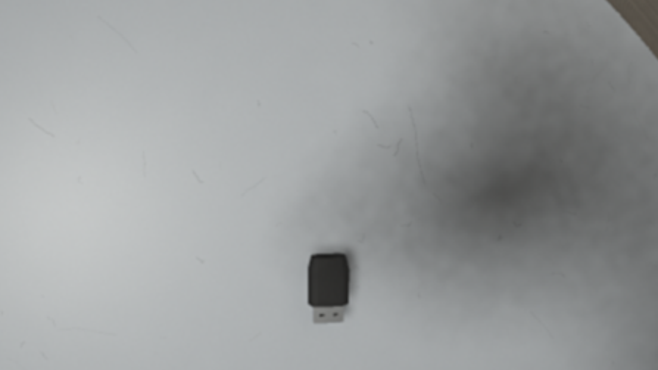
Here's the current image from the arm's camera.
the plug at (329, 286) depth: 21.1 centimeters.
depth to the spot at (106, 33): 19.3 centimeters.
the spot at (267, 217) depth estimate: 21.3 centimeters.
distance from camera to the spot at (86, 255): 20.3 centimeters.
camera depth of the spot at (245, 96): 20.6 centimeters.
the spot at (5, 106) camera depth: 18.9 centimeters.
